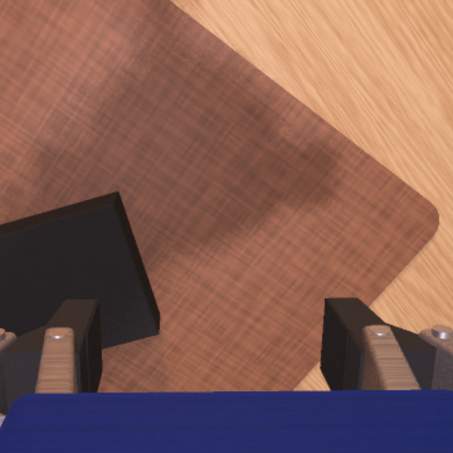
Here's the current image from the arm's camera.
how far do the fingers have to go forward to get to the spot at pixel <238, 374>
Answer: 18.5 cm.
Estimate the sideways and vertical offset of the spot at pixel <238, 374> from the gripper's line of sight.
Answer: Right by 3.1 cm, then down by 12.4 cm.
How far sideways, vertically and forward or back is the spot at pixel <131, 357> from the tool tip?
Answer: Left by 4.1 cm, then down by 11.1 cm, then forward by 18.5 cm.
